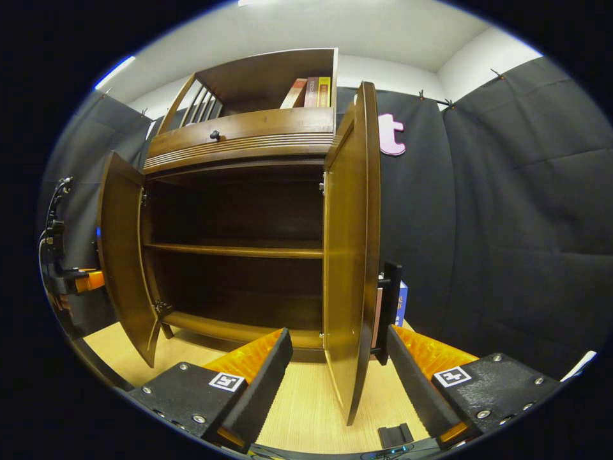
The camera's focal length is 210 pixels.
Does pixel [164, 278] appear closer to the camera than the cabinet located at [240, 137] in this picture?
No
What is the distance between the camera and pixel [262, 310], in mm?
693 mm
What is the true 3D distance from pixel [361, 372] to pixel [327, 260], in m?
0.257 m
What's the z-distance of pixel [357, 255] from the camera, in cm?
16.5 cm
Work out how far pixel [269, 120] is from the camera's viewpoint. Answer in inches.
17.0 in
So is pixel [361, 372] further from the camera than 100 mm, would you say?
Yes
